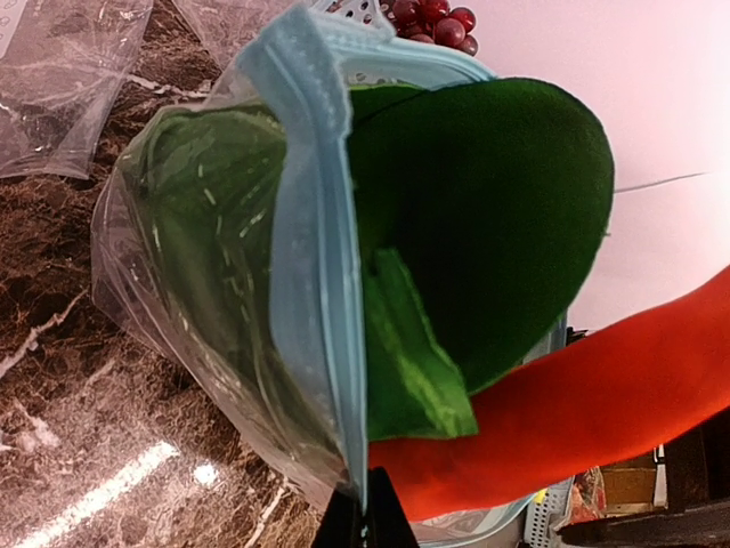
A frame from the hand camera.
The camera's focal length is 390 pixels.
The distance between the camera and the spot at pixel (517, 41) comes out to fifty-four centimetres.
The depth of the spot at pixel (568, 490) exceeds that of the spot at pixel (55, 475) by forty-five centimetres.
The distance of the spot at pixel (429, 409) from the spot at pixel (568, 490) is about seventy-one centimetres.
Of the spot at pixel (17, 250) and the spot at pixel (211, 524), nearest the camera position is the spot at pixel (17, 250).
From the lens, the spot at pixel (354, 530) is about seven centimetres away.
